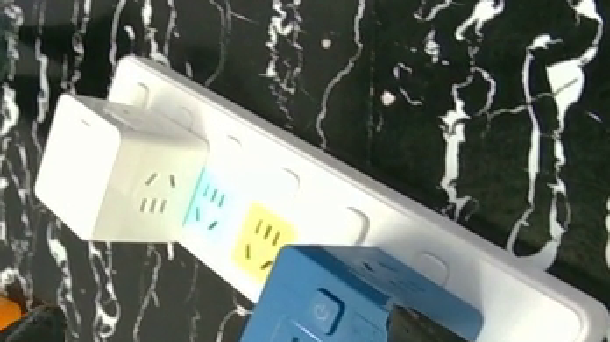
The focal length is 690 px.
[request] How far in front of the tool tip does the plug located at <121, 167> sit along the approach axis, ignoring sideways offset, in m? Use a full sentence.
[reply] The approach-axis offset between the TCP and the plug located at <121, 167> is 0.155 meters.
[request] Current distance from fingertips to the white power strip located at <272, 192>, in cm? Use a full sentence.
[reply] The straight-line distance between the gripper tips and the white power strip located at <272, 192> is 18.8 centimeters.
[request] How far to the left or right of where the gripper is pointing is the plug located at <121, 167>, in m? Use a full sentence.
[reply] Measured sideways from the fingers, the position of the plug located at <121, 167> is 0.050 meters left.
